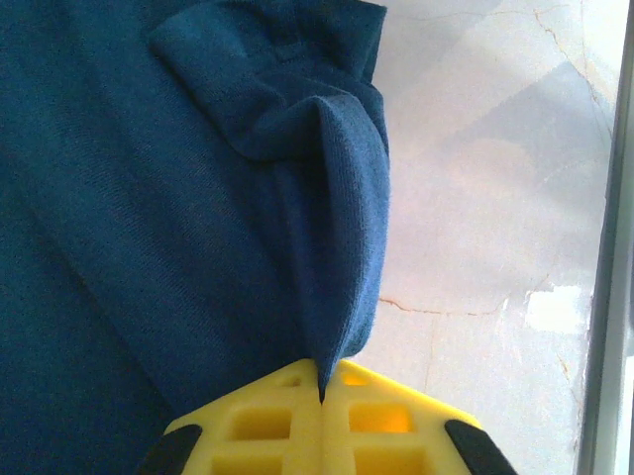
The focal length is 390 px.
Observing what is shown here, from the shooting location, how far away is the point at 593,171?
0.244 meters

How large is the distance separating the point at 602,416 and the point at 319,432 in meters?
0.198

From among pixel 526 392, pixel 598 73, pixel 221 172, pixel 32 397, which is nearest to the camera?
pixel 32 397

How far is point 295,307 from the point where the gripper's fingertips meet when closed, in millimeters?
24

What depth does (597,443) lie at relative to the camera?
0.183m

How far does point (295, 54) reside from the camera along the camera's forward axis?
0.142 metres

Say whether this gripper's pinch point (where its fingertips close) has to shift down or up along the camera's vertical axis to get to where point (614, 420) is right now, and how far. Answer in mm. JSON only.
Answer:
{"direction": "down", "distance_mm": 56}

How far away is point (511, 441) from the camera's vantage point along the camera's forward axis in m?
0.160

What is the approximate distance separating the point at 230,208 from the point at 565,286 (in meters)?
0.181

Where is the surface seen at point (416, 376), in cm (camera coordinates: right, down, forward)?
(3.8, 5.3, 14.8)

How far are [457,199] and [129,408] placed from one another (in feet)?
0.504

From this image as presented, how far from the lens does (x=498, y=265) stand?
183 millimetres

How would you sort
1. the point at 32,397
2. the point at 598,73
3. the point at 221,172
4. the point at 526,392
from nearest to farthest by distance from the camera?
1. the point at 32,397
2. the point at 221,172
3. the point at 526,392
4. the point at 598,73

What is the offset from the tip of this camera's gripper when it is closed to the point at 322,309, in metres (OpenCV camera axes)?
(0.000, -0.018, 0.000)

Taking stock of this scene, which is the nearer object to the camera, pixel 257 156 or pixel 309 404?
pixel 309 404

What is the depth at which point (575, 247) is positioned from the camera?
21.5 cm

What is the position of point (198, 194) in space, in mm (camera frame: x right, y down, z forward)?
(-35, -12, 113)

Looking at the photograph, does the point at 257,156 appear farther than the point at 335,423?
Yes

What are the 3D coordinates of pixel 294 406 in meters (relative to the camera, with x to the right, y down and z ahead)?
(-0.004, 0.031, 0.071)

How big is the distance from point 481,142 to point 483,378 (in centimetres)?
11.7

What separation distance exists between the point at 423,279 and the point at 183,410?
10.3 centimetres

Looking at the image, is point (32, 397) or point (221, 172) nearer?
point (32, 397)

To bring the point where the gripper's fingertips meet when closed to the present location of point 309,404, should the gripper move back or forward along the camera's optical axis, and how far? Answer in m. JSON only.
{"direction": "back", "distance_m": 0.023}

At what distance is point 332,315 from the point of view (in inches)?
3.52

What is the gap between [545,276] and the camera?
0.646 feet

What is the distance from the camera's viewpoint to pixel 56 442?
0.301ft

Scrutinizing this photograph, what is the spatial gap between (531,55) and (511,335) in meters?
0.182
